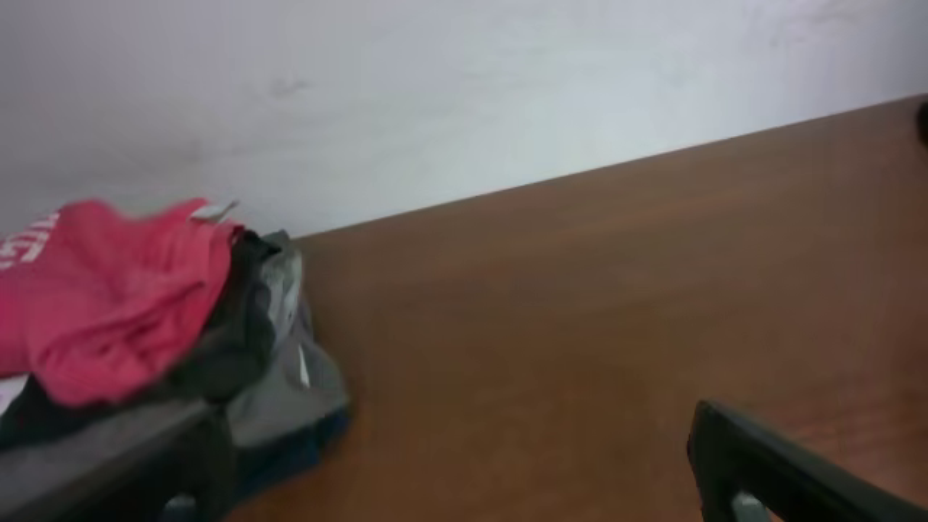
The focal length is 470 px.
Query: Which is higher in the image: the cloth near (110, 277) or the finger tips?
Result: In the image, the cloth near (110, 277) appears higher than the finger tips.
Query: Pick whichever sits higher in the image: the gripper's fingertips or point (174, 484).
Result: In the image, the gripper's fingertips appear higher than point (174, 484).
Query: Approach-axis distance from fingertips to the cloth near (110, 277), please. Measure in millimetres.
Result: 219 millimetres ahead.
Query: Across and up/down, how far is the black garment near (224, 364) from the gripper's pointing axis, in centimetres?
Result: Go 14.1 centimetres to the left and 10.3 centimetres down.
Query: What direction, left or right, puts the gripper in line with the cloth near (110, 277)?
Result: Hmm, left.
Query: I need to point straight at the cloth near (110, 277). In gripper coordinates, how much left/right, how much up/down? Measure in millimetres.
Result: To line the gripper up with the cloth near (110, 277) in its own frame, it should move 250 millimetres to the left and 83 millimetres down.
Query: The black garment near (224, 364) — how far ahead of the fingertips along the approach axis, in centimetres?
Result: 14.9 centimetres or so.
